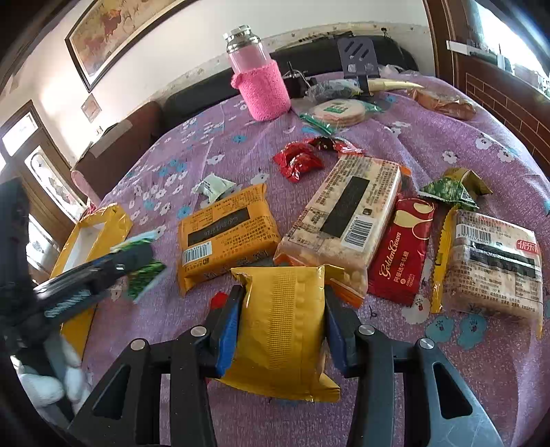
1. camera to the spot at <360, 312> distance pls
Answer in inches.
4.5
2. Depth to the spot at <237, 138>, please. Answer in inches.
12.4
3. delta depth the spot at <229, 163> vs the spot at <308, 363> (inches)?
7.2
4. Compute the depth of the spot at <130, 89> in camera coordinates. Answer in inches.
49.4
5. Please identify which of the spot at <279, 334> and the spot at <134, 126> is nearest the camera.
spot at <279, 334>
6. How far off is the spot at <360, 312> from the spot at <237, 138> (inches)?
12.2
